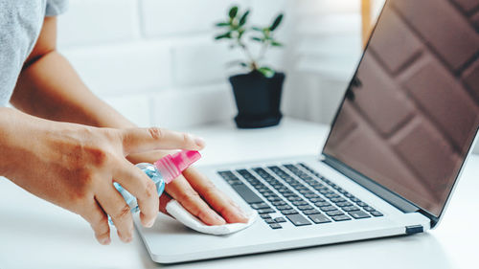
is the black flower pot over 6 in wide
No
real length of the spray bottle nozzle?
1.6 in
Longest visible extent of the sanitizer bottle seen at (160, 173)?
4.0 in
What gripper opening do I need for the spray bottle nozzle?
0.8 in
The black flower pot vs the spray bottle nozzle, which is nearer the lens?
The spray bottle nozzle
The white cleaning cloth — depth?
32.2 in
